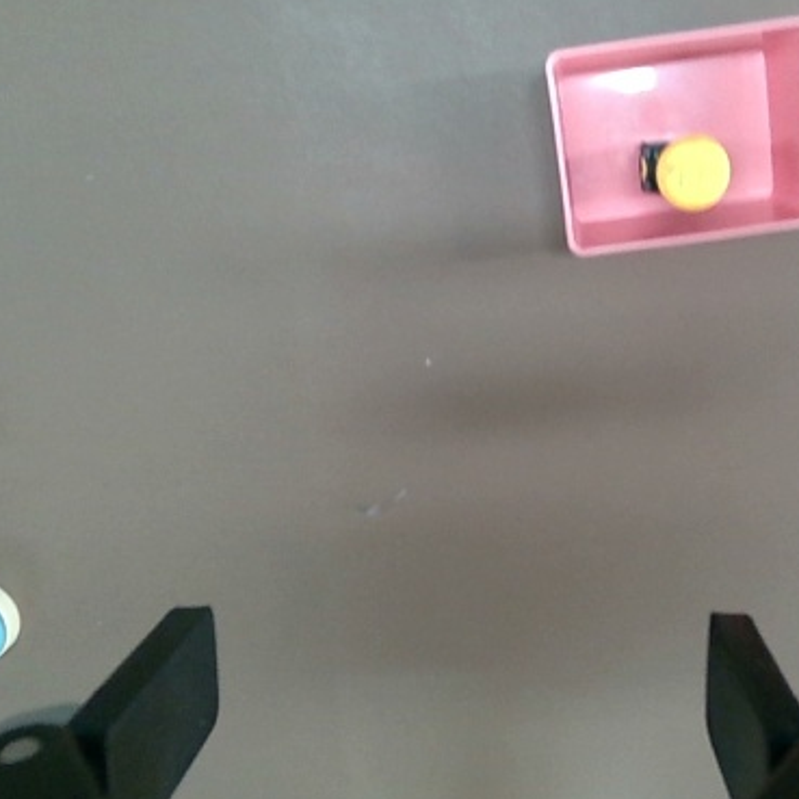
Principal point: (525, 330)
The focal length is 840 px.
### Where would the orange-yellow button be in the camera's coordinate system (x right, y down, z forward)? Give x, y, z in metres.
(0.089, -0.084, 0.442)

